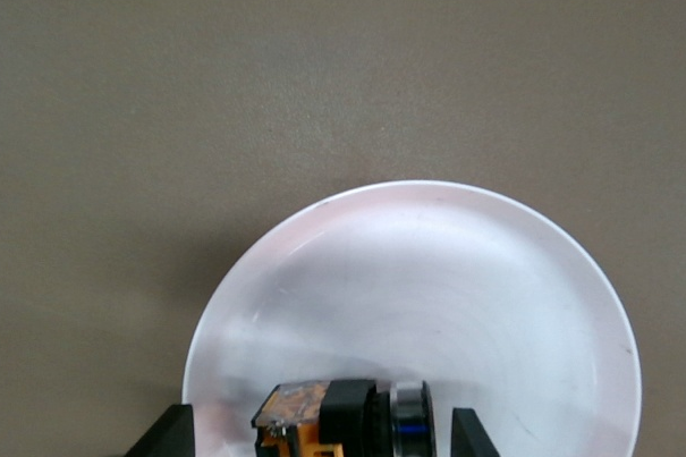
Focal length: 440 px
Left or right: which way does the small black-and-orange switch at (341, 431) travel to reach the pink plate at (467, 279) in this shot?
right
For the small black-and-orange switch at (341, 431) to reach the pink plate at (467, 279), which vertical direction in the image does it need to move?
up
